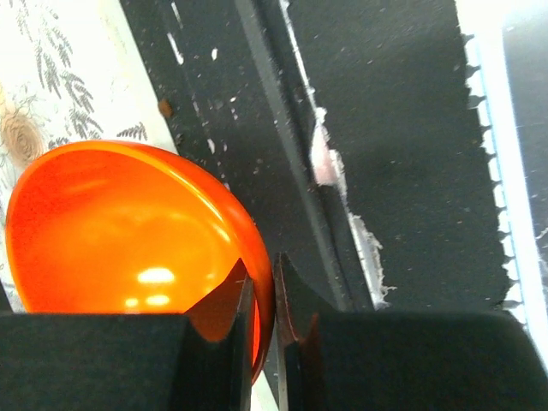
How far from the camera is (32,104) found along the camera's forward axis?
229 mm

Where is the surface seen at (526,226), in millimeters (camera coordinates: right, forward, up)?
(97, 140, -8)

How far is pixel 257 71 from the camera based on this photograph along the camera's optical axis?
163mm

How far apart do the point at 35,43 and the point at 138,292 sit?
6.19 inches

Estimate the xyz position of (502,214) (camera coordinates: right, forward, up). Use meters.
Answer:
(0.088, 0.141, -0.003)

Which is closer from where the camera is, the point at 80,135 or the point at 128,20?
the point at 128,20

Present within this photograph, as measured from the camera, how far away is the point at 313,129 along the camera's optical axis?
161mm

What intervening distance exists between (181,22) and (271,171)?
80 millimetres

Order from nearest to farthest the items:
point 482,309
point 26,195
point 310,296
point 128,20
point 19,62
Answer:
point 310,296, point 26,195, point 482,309, point 128,20, point 19,62

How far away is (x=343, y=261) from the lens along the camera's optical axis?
17.9cm

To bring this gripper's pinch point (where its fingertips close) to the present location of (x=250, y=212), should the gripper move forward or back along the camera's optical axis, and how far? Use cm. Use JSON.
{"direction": "forward", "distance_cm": 4.2}

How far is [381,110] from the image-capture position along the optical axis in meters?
0.145

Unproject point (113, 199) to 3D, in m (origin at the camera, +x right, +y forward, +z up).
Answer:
(-0.068, 0.156, 0.003)

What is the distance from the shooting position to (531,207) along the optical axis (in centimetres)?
13.7

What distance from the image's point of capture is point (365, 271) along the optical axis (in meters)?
0.174

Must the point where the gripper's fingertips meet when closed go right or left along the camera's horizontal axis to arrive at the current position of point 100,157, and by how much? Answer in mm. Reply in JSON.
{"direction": "left", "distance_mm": 60}

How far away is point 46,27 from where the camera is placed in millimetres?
202

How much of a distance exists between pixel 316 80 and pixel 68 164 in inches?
3.96

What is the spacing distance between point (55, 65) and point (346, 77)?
0.169 meters

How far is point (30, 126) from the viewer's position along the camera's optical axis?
0.778 feet

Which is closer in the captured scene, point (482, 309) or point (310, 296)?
point (310, 296)

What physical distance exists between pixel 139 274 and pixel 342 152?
10.8 centimetres

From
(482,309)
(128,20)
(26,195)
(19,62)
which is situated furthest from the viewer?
(19,62)

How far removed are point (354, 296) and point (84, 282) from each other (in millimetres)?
128

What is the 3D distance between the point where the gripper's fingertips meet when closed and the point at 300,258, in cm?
4.3

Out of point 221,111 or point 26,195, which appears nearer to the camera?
point 26,195

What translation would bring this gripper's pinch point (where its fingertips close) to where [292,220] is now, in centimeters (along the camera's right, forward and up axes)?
(1.2, 3.4, 1.3)
